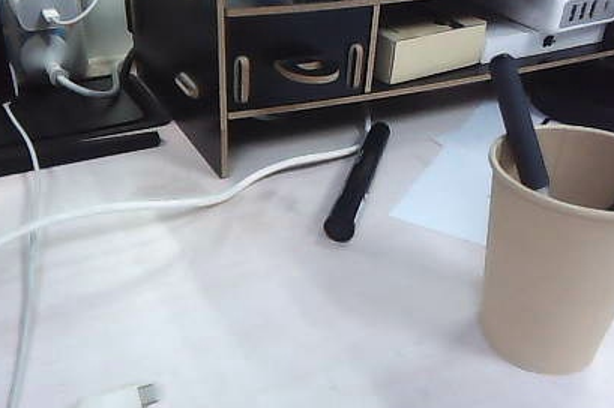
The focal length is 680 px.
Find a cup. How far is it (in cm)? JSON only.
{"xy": [563, 257], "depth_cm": 26.8}
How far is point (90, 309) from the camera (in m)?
0.33
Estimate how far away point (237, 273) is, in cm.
36.0
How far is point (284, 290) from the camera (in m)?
0.35
